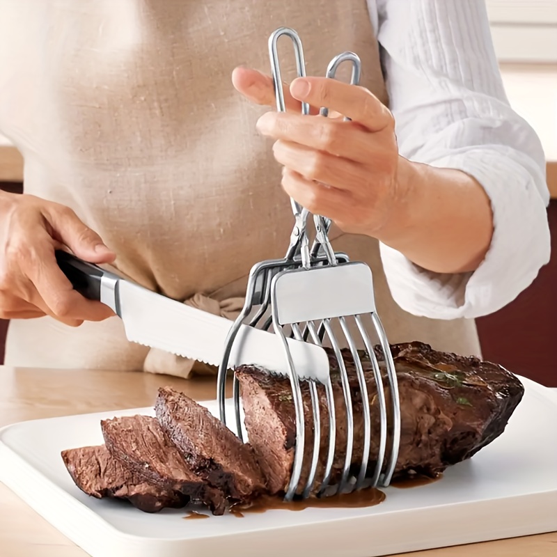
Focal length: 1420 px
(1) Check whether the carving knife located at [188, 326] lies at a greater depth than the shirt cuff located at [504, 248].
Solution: no
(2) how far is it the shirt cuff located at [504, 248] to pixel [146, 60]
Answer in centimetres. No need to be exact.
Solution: 34 cm
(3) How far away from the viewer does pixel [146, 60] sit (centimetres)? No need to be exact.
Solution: 116 cm
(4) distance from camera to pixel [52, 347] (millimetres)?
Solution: 1265 mm
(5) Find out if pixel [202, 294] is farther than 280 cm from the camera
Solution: no
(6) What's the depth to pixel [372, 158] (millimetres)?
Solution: 830 mm
